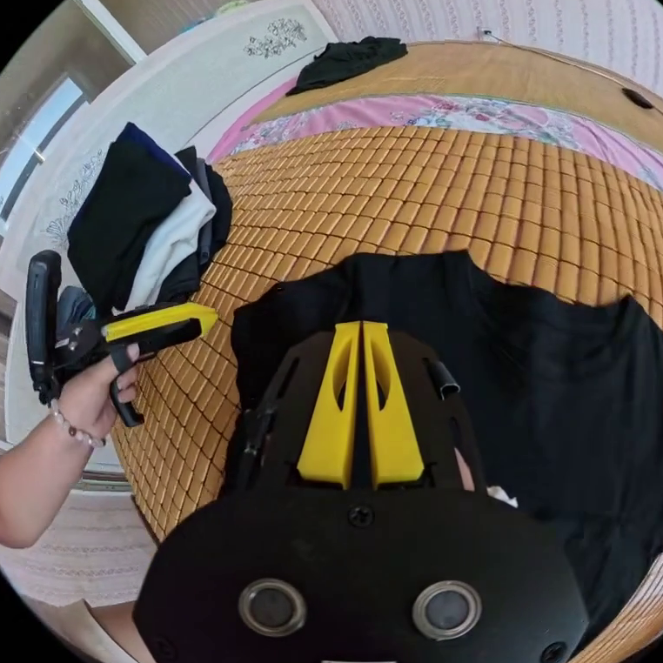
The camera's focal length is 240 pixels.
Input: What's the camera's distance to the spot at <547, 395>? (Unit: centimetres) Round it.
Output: 13 centimetres
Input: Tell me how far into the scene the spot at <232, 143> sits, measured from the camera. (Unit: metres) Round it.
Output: 0.67 metres
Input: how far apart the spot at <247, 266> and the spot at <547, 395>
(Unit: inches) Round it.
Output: 15 inches
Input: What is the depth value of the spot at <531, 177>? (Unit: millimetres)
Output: 196 millimetres
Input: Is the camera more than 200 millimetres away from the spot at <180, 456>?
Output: yes
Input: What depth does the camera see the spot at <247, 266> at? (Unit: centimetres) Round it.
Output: 33 centimetres
